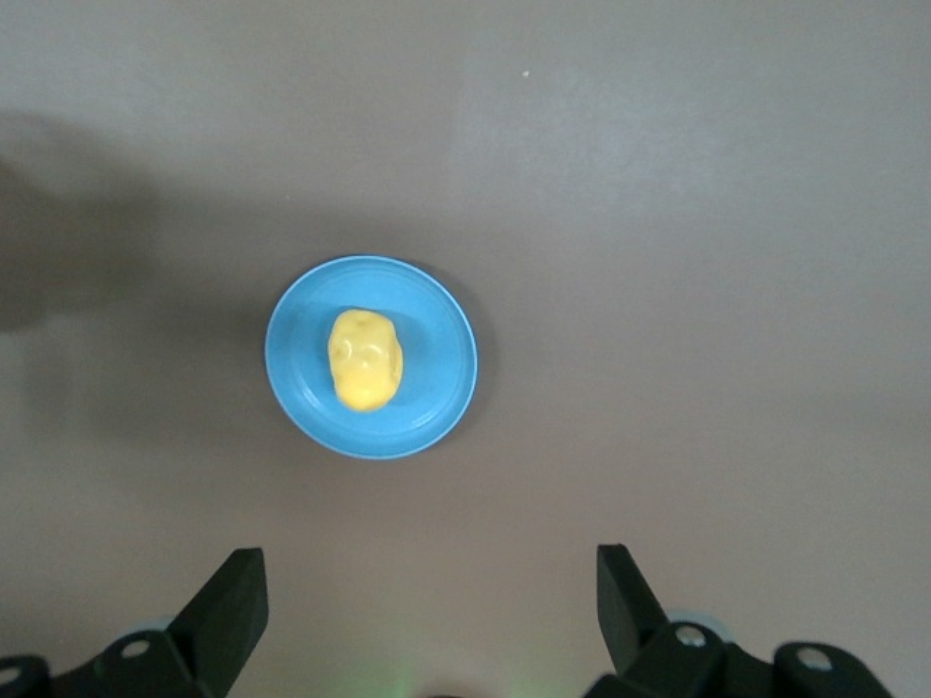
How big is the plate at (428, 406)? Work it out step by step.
Physical size ≈ 19.9 cm
Opposite edges: (295, 281), (446, 432)
Size in the image = √((446 − 295)² + (432 − 281)²) = 214 px
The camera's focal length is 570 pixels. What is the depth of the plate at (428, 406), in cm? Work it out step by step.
Depth = focal length × physical size ÷ size in the image = 570 × 19.9 ÷ 214 = 53.0 cm
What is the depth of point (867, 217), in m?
0.485
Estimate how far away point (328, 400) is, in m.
0.553
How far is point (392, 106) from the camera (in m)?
0.478
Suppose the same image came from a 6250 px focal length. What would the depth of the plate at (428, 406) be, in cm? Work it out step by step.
Depth = focal length × physical size ÷ size in the image = 6250 × 19.9 ÷ 214 = 581.2 cm
